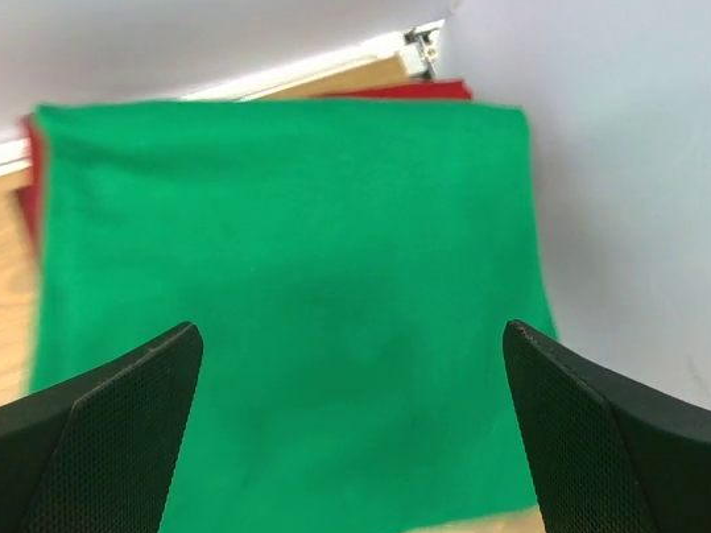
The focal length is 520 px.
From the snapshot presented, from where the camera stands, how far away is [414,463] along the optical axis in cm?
24.7

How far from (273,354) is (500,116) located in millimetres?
172

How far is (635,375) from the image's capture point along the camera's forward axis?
26.4 cm

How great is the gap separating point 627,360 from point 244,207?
0.691 ft

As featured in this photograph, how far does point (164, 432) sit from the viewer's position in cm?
12.6

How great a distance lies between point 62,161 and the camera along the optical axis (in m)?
0.238

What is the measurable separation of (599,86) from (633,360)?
13.8cm

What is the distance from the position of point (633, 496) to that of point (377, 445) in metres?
0.178

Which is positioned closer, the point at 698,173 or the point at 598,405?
the point at 598,405

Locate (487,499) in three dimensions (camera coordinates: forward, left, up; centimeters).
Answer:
(25.3, -6.5, -11.5)

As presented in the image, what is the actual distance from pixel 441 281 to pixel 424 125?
0.082m

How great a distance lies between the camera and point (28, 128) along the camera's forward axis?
25.1cm

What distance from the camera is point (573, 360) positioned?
109 millimetres

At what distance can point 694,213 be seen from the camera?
20.2 centimetres

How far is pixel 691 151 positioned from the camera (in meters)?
0.195

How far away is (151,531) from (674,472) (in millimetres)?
108

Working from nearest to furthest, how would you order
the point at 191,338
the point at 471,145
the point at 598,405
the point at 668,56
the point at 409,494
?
the point at 598,405, the point at 191,338, the point at 668,56, the point at 409,494, the point at 471,145

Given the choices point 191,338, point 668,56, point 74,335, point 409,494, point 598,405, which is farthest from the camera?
point 409,494

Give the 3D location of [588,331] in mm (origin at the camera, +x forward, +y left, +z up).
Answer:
(289, -132, -37)

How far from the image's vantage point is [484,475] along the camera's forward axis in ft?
0.832

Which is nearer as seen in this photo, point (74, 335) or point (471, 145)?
point (74, 335)

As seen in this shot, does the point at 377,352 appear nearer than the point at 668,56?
No

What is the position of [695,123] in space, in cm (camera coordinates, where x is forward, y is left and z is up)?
(19.0, -12.9, 5.4)
